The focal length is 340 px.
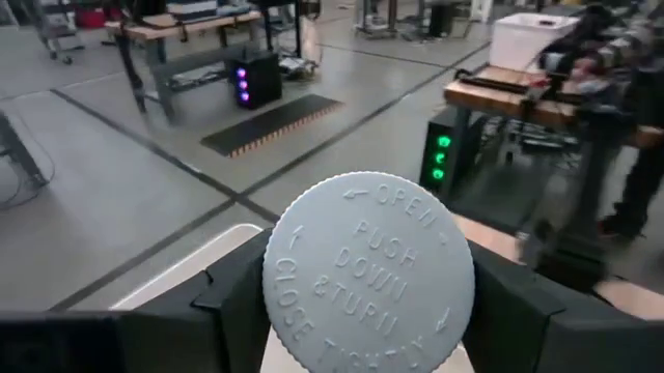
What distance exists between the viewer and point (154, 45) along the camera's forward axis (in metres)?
2.940

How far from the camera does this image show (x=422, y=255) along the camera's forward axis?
0.081 m

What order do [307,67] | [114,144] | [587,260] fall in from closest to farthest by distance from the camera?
[587,260] < [114,144] < [307,67]

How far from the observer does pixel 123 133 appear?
10.649 ft

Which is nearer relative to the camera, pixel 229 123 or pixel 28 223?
pixel 28 223

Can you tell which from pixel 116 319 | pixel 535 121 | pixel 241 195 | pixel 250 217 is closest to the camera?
pixel 116 319

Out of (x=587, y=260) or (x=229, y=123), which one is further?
(x=229, y=123)

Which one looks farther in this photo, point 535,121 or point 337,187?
point 535,121

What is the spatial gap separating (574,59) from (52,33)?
609.4cm

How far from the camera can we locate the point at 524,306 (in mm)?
66

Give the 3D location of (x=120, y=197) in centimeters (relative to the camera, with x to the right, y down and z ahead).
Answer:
(-154.5, 5.4, 241.5)

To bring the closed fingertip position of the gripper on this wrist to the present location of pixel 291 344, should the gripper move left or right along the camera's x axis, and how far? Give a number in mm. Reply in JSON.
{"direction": "left", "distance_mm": 20}

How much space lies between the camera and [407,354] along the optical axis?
0.077 m

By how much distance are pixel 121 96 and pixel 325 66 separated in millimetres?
2614

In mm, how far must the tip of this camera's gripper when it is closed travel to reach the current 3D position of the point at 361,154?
2700

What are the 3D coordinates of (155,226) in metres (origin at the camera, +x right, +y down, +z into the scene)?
(-1.156, 0.236, 2.158)

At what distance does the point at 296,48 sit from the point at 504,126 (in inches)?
106.37

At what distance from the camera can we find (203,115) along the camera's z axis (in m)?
3.517

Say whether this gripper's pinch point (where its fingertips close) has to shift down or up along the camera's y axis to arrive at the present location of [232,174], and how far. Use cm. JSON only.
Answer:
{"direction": "up", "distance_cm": 13.8}

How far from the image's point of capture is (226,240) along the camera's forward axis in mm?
439

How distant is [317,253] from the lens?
0.081 meters

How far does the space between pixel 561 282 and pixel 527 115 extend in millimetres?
1082

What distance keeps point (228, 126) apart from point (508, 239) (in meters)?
2.999

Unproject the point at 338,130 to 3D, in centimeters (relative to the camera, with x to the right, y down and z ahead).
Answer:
(4.2, -56.3, 316.6)

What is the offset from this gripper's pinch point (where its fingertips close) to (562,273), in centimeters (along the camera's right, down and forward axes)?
(32.8, 10.4, 38.3)

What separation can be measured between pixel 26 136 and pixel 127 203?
1.871m

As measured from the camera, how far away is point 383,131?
10.259ft
